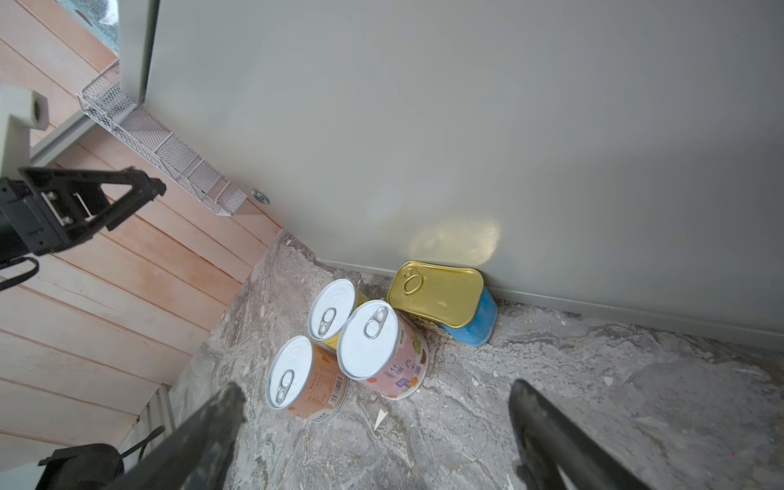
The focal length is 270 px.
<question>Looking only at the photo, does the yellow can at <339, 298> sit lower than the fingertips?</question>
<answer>no</answer>
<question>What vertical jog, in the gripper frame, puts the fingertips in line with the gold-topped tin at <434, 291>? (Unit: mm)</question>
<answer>down 75 millimetres</answer>
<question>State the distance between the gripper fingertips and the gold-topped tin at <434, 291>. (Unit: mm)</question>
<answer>183 millimetres</answer>
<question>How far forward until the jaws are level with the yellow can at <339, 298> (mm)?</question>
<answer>208 millimetres</answer>
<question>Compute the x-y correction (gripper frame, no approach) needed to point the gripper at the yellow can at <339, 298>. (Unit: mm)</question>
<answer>left 39 millimetres, down 123 millimetres</answer>
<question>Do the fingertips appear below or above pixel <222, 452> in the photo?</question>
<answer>above</answer>
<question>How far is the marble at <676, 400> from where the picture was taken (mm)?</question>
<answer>170 millimetres</answer>
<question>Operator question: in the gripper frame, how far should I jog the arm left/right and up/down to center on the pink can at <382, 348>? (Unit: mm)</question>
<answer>right 11 millimetres, down 109 millimetres</answer>
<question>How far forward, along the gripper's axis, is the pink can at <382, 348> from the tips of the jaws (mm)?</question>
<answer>122 millimetres</answer>
